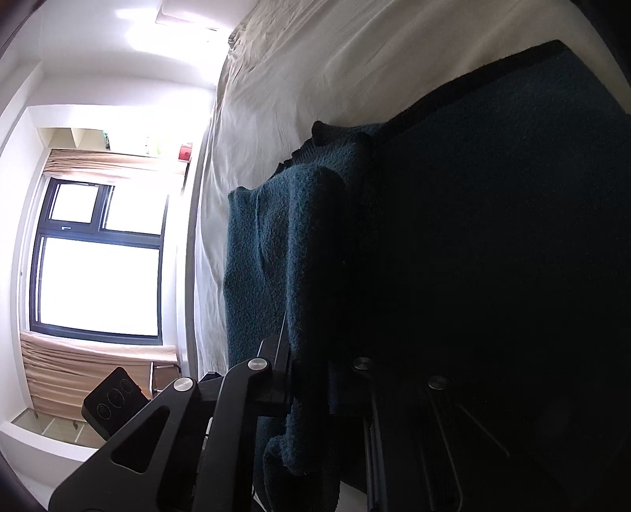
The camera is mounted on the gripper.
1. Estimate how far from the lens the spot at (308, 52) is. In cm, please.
28.3 cm
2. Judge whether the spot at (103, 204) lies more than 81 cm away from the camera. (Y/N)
Y
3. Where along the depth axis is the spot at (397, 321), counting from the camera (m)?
0.129 m
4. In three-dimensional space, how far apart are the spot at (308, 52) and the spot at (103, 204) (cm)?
246.8 cm
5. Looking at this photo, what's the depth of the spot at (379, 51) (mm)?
169 mm
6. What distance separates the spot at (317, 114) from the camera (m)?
0.245 m
